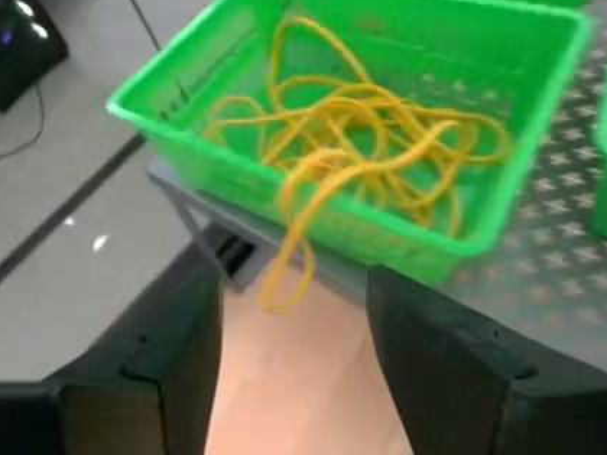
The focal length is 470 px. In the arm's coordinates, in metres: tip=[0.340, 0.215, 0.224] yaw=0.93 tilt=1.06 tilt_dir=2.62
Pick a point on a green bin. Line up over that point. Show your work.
Green bin: pixel (450, 48)
Spot straight below the gripper: (327, 385)
Gap right in the picture ≈ 0.068 m
Gap up in the picture ≈ 0.121 m
Picture right, in the arm's axes = (cos(yaw), sin(yaw)) = (cos(0.93), sin(0.93)) = (0.598, 0.802)
Picture up, in the arm's axes = (-sin(yaw), cos(yaw)) = (-0.802, 0.598)
Move = gap right · picture right + gap up · picture up = 0.068 · (0.598, 0.802) + 0.121 · (-0.802, 0.598) = (-0.056, 0.127) m
Goal = tip + move = (0.340, 0.215) + (-0.056, 0.127) = (0.284, 0.342) m
Length of the move = √((-0.056)² + 0.127²) = 0.139 m
Lined up before the move (within 0.02 m)? 0.139 ≥ 0.02, so no
